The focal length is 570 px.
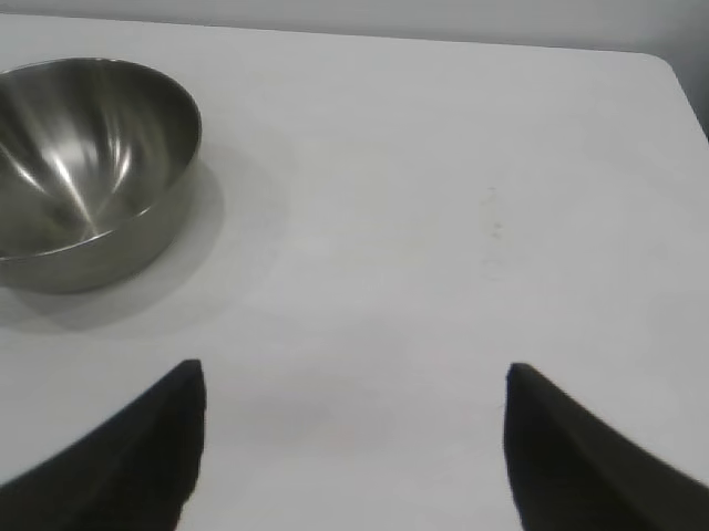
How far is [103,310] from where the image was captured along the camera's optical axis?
0.398m

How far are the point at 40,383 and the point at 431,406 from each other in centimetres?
24.5

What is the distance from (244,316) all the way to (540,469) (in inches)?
12.32

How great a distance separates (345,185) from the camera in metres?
0.486

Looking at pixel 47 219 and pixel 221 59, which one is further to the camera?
pixel 221 59

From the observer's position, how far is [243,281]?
0.416 meters

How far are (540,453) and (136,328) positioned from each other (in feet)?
1.115

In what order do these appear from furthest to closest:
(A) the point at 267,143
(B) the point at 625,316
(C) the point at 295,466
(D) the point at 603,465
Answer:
(A) the point at 267,143 > (B) the point at 625,316 > (C) the point at 295,466 > (D) the point at 603,465

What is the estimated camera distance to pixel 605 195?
480 millimetres

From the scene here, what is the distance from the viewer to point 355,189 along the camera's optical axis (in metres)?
0.482

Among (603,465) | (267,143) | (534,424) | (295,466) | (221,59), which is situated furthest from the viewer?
(221,59)

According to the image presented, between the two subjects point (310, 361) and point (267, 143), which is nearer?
point (310, 361)

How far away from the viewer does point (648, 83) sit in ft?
1.947

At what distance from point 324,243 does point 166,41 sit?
35.7 cm

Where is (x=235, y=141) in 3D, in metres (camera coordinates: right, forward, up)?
(-0.113, 0.523, 0.103)

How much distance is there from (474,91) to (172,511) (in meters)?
0.544

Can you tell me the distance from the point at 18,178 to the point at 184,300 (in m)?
0.180

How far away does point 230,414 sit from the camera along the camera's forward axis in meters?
0.348

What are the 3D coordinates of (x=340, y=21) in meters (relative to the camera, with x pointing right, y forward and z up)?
(-0.021, 0.686, 0.279)

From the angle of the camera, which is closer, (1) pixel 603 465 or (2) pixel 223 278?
(1) pixel 603 465

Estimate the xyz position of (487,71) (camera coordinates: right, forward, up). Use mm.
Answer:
(138, 606, 194)

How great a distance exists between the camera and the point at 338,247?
438mm

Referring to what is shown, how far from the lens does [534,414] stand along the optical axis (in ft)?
0.343
